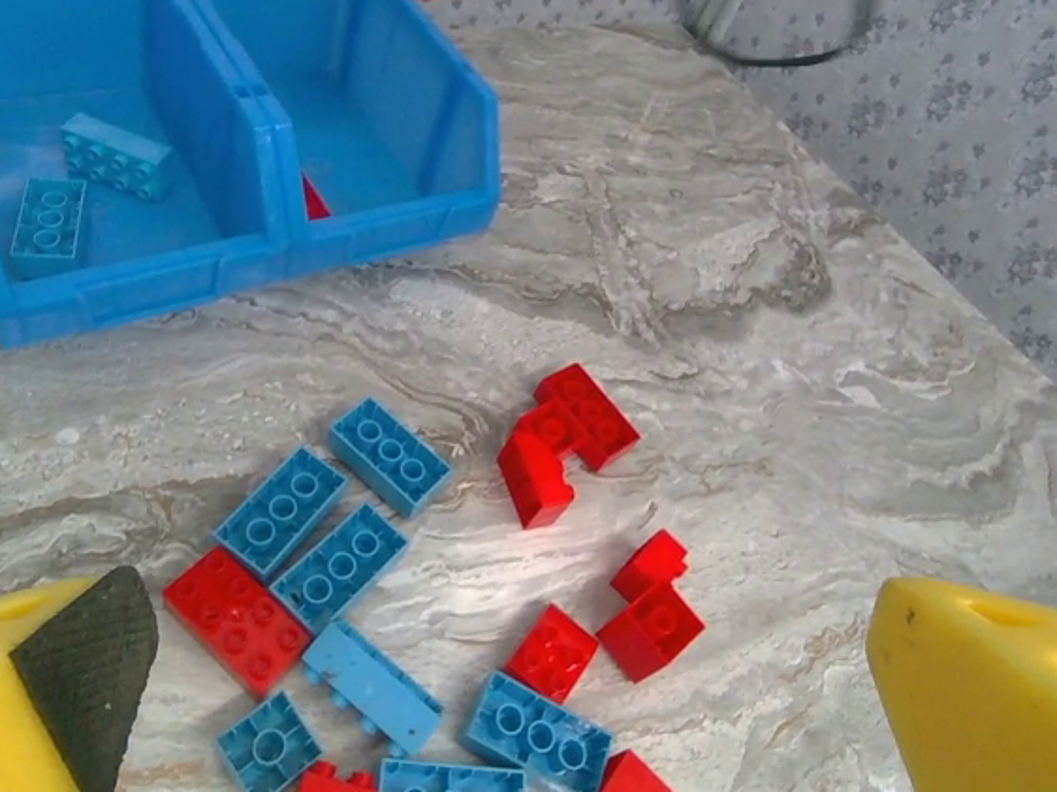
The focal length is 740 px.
From this photo, how wide is the outlying blue brick at (347, 561)? Roughly is fine.
3cm.

Next: overall length of the light blue plastic brick at (288, 505). Roughly is fine.
6cm.

How far does the bright blue plastic bin at (271, 57) lie from the point of view of this shot? Roughly is fine.
58cm.

how far the light blue plastic brick at (288, 505) from the bright blue plastic bin at (271, 57)
Roughly is fine.
38cm.

